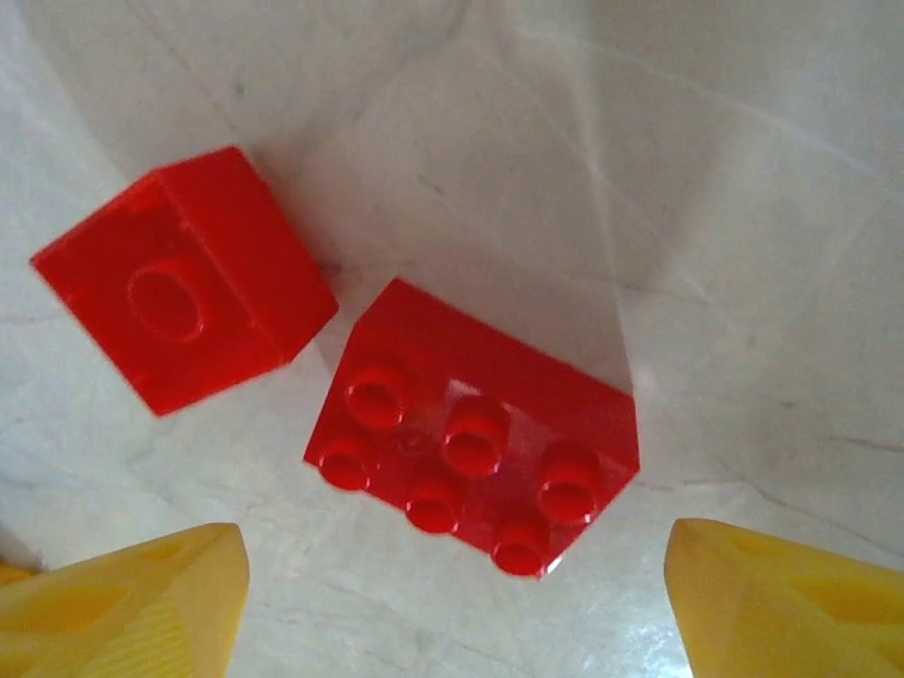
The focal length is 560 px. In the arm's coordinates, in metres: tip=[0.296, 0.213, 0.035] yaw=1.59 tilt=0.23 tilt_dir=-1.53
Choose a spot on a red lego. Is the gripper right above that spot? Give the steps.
Red lego: pixel (187, 276)
Spot straight below the gripper: (458, 537)
Offset right in the image ≈ -0.040 m
Offset up in the image ≈ 0.046 m
Image right, in the arm's axes = (cos(yaw), sin(yaw)) = (cos(1.59), sin(1.59)) = (-0.019, 1.000)
Image up, in the arm's axes = (-sin(yaw), cos(yaw)) = (-1.000, -0.019)
Move = offset right × image right + offset up × image up = -0.040 × (-0.019, 1.000) + 0.046 × (-1.000, -0.019) = (-0.045, -0.041) m
Goal = tip + move = (0.296, 0.213) + (-0.045, -0.041) = (0.251, 0.172) m
Length of the move = √((-0.045)² + (-0.041)²) = 0.061 m
Lined up (within 0.02 m)? 0.061 ≥ 0.02, so no
